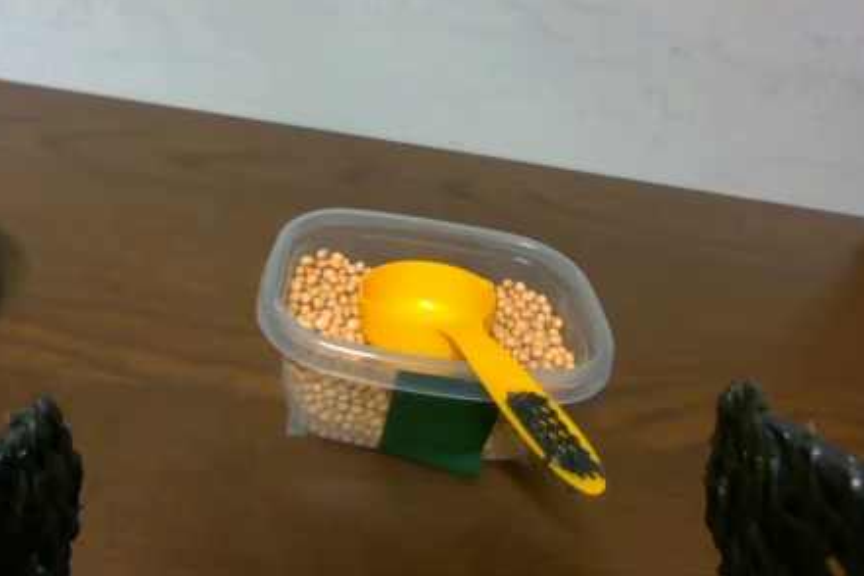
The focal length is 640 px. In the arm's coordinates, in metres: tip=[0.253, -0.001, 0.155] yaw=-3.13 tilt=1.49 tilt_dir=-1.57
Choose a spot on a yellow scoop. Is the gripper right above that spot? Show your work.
Yellow scoop: at (428, 302)
Where the gripper would land: below the picture
Error right in the picture ≈ 0.035 m
Error up in the picture ≈ 0.187 m
Picture right, in the arm's axes = (cos(yaw), sin(yaw)) = (cos(-3.13), sin(-3.13)) = (-1.000, -0.012)
Picture up, in the arm's axes = (-sin(yaw), cos(yaw)) = (0.012, -1.000)
Move = error right × picture right + error up × picture up = 0.035 × (-1.000, -0.012) + 0.187 × (0.012, -1.000) = (-0.033, -0.187) m
New position = tip + move = (0.253, -0.001) + (-0.033, -0.187) = (0.220, -0.188) m
Length of the move = √((-0.033)² + (-0.187)²) = 0.190 m
Lined up (within 0.02 m)? 0.190 ≥ 0.02, so no
